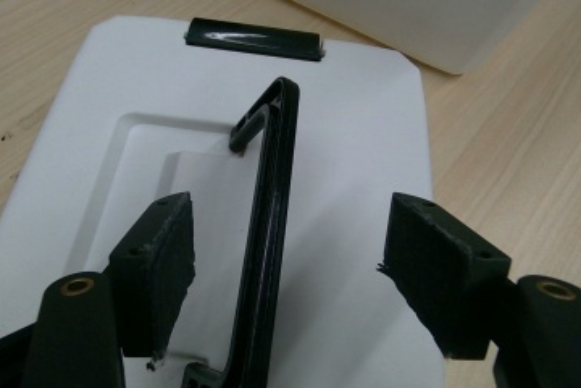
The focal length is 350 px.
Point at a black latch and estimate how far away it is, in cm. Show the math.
Pixel: (252, 39)
Opposite edges: (188, 30), (321, 48)
Apparent size = √((321 - 188)² + (48 - 30)²) = 134 px
Physical size ≈ 6.7 cm
Depth = focal length × physical size / apparent size = 350 × 6.7 / 134 = 17.5 cm
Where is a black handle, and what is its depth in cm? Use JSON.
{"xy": [270, 202], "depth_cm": 9.9}
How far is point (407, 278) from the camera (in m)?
0.088
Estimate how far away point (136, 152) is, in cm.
15.9
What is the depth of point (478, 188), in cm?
18.1
